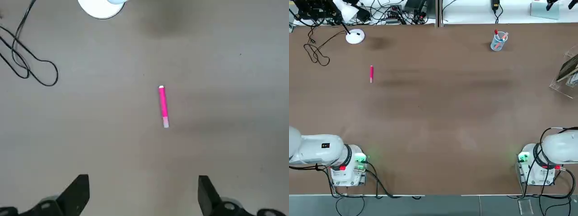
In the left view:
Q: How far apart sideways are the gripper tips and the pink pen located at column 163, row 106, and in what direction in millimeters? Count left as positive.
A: -29
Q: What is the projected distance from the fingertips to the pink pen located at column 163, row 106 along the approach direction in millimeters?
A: 435
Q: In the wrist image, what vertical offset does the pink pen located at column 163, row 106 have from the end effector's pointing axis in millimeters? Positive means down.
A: -32
